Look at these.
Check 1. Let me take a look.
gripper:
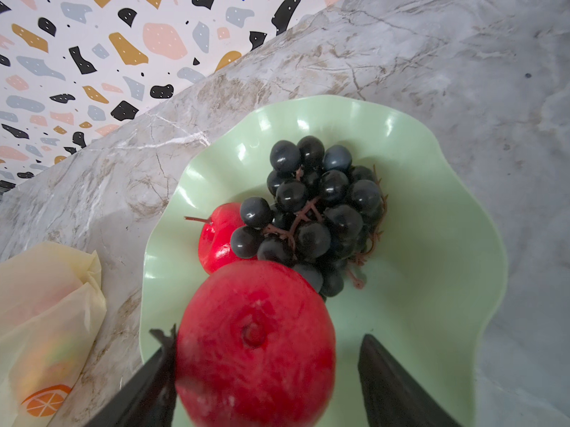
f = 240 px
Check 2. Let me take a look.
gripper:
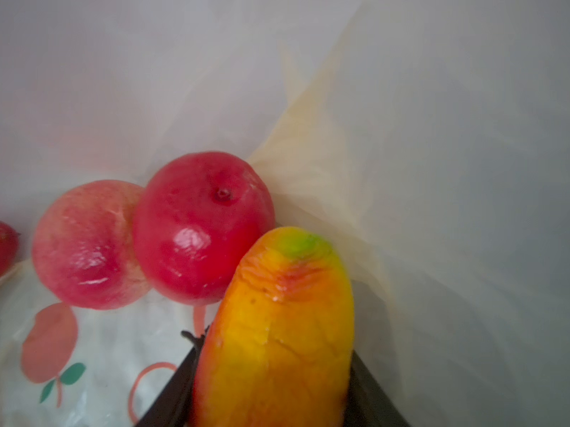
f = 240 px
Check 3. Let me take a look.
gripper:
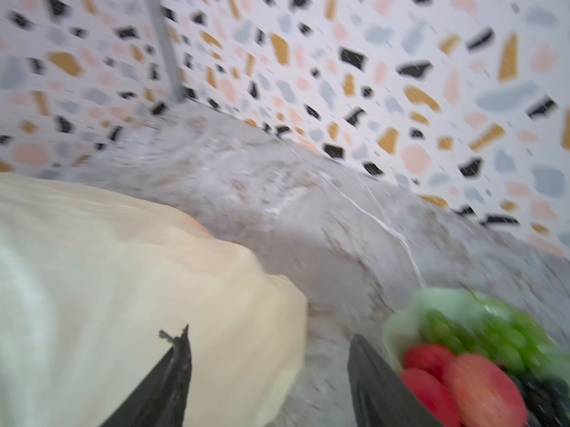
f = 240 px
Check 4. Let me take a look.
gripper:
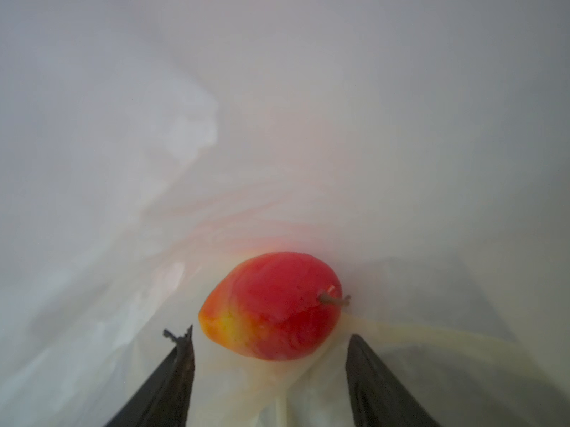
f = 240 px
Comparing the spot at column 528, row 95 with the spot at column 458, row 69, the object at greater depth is the spot at column 458, row 69.
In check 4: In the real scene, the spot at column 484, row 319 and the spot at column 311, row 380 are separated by 81 millimetres, point to point.
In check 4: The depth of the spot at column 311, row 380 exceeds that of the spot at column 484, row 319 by 38 millimetres.
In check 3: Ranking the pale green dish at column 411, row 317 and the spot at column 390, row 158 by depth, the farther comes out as the spot at column 390, row 158.
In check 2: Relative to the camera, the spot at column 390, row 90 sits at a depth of 151 millimetres.
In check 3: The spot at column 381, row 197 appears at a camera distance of 515 millimetres.
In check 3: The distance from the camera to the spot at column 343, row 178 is 543 millimetres.
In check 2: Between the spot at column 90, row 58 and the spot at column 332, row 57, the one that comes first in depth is the spot at column 332, row 57.
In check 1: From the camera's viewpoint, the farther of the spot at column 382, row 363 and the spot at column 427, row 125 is the spot at column 427, row 125.
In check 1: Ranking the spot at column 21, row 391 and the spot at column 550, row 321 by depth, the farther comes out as the spot at column 21, row 391.
